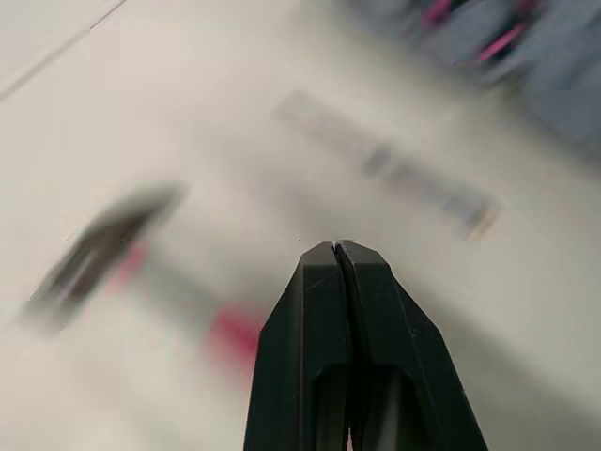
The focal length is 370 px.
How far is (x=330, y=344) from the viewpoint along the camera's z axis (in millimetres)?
60

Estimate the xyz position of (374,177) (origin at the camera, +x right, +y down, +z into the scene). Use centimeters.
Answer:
(3.9, -2.6, 19.7)

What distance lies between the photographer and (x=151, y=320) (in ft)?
0.534

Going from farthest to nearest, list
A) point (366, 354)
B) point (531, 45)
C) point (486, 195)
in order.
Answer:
point (531, 45) > point (486, 195) > point (366, 354)

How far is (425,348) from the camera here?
0.202 feet

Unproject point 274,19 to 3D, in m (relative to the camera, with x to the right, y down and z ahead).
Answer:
(-0.016, -0.132, 0.236)

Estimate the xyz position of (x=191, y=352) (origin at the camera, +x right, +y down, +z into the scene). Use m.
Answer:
(-0.047, 0.055, 0.159)

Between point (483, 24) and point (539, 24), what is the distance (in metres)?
0.036

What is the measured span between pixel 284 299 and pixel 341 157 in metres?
0.142

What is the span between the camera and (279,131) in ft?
0.679

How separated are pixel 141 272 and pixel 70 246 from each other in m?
0.037

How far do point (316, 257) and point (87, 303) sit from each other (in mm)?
131

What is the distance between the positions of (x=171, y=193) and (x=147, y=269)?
0.134ft

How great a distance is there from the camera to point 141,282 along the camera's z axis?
169mm

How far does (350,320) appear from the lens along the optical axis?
0.067 meters

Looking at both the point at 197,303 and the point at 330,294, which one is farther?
the point at 197,303

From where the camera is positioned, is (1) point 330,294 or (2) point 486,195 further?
(2) point 486,195

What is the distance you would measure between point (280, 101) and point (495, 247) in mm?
141

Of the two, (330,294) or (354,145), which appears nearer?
(330,294)

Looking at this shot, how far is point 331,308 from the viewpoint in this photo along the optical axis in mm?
67

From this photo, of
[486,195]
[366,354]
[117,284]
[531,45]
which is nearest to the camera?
[366,354]

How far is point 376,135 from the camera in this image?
0.206 m

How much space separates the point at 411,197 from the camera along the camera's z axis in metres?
0.193
